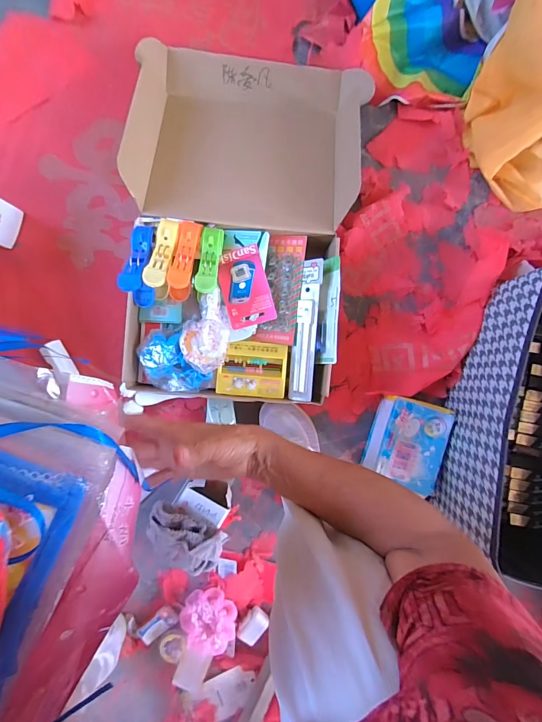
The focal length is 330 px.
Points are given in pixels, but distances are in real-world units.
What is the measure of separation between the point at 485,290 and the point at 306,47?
1.780ft

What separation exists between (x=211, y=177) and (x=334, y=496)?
0.540 meters

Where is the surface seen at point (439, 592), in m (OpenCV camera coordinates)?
(0.110, 0.151, 0.218)

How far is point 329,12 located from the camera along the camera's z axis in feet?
1.969

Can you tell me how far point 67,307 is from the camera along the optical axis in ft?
1.962

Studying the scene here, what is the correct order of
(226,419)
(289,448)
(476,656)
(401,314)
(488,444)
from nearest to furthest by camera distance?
(476,656) → (289,448) → (488,444) → (226,419) → (401,314)

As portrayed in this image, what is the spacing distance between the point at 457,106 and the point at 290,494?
0.722m

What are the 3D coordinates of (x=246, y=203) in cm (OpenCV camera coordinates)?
(-4.2, -27.1, 57.3)

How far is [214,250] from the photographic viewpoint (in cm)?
52.3

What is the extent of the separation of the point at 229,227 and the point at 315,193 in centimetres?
16.1

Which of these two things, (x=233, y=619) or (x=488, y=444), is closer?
(x=488, y=444)

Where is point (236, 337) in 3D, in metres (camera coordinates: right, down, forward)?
(-0.056, -0.038, 0.541)

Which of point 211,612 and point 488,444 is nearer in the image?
point 488,444

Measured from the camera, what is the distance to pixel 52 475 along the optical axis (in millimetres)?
170

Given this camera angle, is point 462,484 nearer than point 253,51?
Yes

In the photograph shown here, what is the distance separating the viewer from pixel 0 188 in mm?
591

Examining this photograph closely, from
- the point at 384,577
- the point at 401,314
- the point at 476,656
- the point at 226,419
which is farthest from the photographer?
the point at 401,314

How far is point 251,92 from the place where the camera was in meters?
0.607

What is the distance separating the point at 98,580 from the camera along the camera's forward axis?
0.645 feet

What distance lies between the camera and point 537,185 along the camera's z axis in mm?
593

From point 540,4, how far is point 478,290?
0.412 m

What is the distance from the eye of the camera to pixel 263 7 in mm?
614

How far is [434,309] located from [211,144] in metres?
0.490
